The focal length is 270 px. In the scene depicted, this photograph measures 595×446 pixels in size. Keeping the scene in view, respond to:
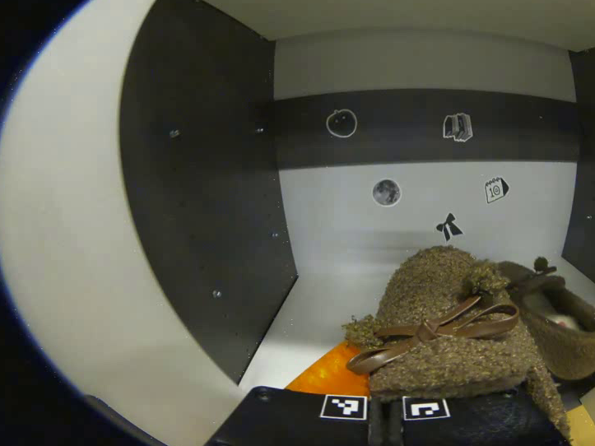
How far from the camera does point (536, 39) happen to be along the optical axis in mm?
171

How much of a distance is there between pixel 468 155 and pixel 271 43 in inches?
14.15

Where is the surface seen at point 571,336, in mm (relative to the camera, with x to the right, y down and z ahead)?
(202, 115, 103)

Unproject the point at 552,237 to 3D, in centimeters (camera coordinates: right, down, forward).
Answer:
(41.3, 3.6, 28.3)

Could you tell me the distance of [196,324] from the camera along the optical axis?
19.9cm

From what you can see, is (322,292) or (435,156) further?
(322,292)

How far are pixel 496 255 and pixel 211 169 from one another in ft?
1.392

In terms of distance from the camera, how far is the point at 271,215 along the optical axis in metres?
0.380

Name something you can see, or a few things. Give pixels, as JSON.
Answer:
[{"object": "leather bow", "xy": [437, 331]}]

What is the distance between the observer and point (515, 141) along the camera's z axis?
0.841 ft

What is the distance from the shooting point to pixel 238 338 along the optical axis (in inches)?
10.24

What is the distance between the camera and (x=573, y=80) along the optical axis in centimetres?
17.3

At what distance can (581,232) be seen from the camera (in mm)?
227

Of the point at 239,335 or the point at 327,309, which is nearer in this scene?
the point at 239,335

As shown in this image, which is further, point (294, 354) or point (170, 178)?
point (294, 354)

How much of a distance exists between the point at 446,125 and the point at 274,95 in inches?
10.24

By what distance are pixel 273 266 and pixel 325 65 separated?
330 mm

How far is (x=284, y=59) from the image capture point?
326 mm
